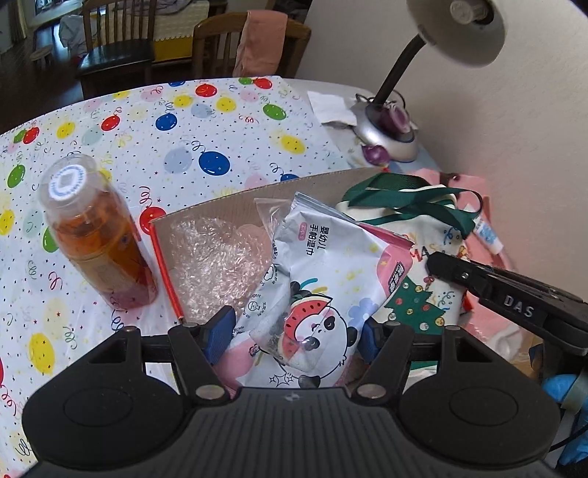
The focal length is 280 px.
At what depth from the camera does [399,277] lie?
0.130 metres

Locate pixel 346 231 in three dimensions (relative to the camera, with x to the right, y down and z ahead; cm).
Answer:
(2.8, -0.7, 13.6)

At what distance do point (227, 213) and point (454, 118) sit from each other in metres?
0.597

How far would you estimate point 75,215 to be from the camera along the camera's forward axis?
12.8cm

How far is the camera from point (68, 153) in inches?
12.57

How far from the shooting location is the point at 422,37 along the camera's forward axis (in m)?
0.268

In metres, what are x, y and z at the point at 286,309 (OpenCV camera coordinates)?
(-0.002, 0.031, 0.129)

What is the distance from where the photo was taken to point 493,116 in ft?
1.413

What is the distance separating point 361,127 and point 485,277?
1.369 ft

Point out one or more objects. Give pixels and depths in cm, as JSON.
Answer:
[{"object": "desk lamp", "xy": [389, 125], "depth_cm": 47.9}, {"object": "plain pale wall", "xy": [496, 121], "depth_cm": 42.8}]

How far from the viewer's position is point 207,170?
37.5 centimetres

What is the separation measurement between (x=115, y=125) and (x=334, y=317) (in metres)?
0.469

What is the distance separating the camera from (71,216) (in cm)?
12.7

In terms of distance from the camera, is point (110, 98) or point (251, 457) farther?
point (110, 98)

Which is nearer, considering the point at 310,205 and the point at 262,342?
the point at 262,342

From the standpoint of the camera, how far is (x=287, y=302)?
131 millimetres

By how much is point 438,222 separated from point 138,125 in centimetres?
45.7

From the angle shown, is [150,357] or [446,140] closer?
[150,357]
